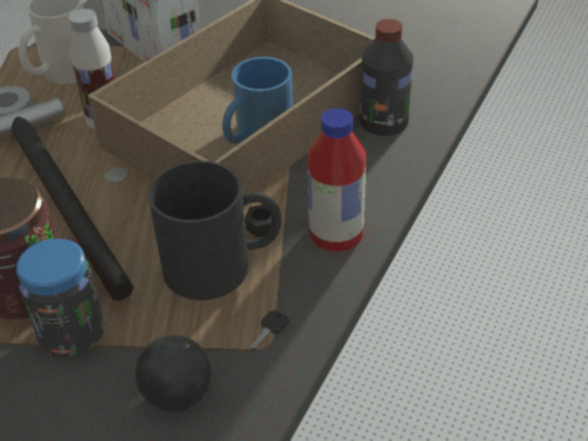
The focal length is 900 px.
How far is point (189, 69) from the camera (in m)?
1.132
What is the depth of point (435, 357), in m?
1.964
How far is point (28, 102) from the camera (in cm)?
111.6
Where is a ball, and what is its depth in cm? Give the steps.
Location: (173, 373)
Edge pixels: (146, 400), (200, 346)
Span in the image = √((200 − 146)² + (400 − 346)²) = 76 px
True span ≈ 6.5 cm
Distance = focal length × true span / span in the image = 900 × 6.5 / 76 = 77.0 cm
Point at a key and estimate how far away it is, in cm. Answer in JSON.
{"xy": [271, 325], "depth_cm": 86.3}
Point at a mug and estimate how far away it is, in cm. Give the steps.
Location: (208, 243)
Edge pixels: (163, 277), (238, 177)
Span in the image = √((238 − 163)² + (277 − 177)²) = 125 px
True span ≈ 12.6 cm
Distance = focal length × true span / span in the image = 900 × 12.6 / 125 = 90.7 cm
